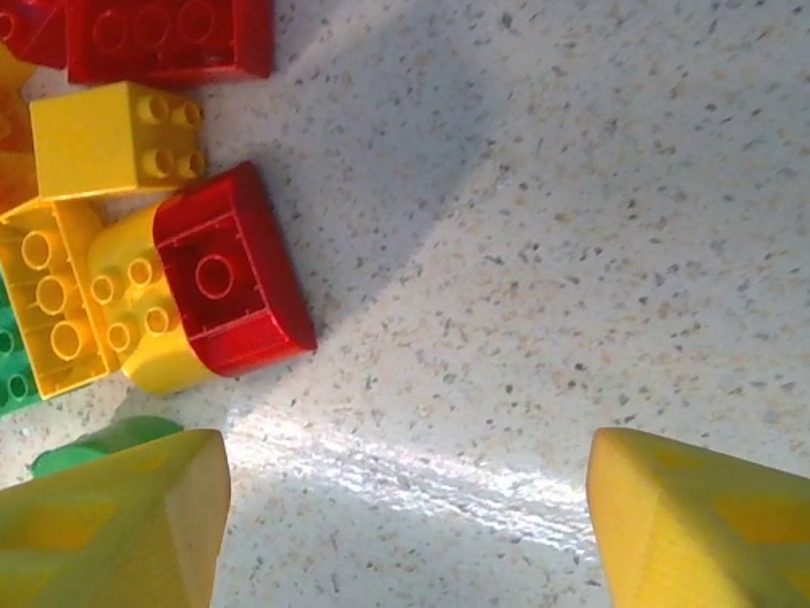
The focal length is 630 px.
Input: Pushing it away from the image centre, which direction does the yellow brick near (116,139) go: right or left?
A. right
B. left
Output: B
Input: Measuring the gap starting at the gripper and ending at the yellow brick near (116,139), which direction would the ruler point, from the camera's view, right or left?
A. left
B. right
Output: A
